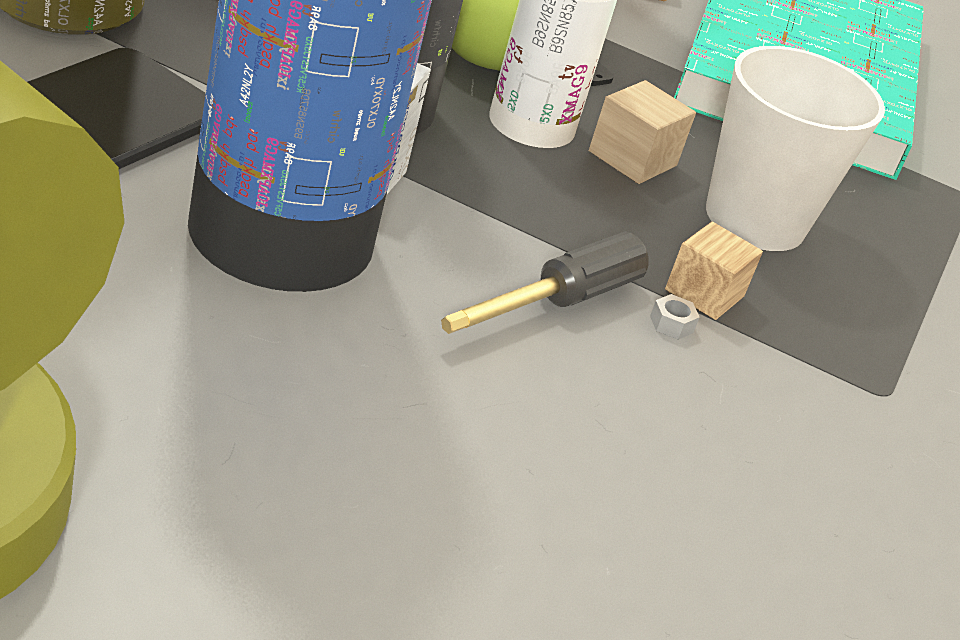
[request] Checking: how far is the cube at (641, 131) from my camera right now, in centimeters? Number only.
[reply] 84.3
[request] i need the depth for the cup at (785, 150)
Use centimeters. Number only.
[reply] 78.8
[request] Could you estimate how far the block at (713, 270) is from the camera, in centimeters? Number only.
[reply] 76.3
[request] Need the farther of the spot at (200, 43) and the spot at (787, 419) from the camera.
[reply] spot at (200, 43)
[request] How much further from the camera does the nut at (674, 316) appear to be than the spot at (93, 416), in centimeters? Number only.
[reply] 12.5
